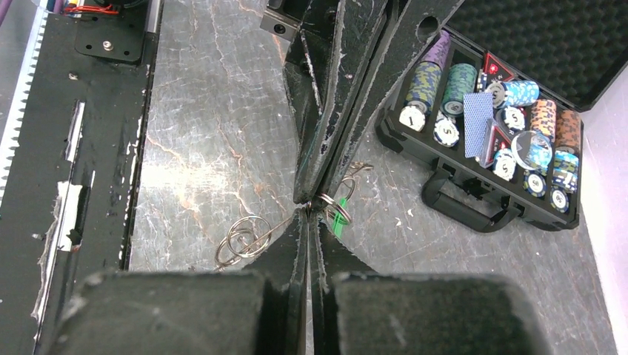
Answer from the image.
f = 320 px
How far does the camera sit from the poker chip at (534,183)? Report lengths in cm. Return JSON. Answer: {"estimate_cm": 45.6}
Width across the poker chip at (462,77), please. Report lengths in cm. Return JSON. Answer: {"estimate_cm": 3.6}
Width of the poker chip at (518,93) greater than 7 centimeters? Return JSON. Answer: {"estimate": false}
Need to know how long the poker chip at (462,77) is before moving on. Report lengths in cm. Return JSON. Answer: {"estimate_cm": 7.8}
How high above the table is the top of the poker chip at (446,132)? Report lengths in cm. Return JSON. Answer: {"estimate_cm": 5.5}
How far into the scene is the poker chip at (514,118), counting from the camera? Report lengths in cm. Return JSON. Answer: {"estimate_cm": 46.8}
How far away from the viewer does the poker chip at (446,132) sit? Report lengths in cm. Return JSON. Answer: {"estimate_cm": 43.6}
